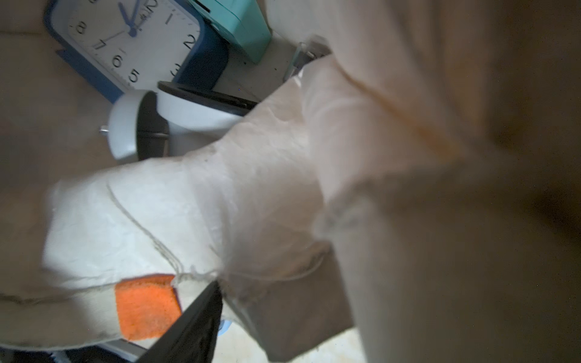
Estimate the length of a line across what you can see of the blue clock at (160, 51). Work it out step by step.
True size: about 15.6 cm
Edge pixels: (58, 51), (228, 51)
Size in the image = 228 - 58 = 170 px
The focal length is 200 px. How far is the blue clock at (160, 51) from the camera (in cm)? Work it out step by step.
Depth = focal length * true size / size in the image = 200 * 15.6 / 170 = 18.4 cm
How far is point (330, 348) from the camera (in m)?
0.212
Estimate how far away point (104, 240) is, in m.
0.096
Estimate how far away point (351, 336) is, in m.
0.208
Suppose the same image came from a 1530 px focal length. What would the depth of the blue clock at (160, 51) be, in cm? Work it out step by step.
Depth = focal length * true size / size in the image = 1530 * 15.6 / 170 = 140.4 cm
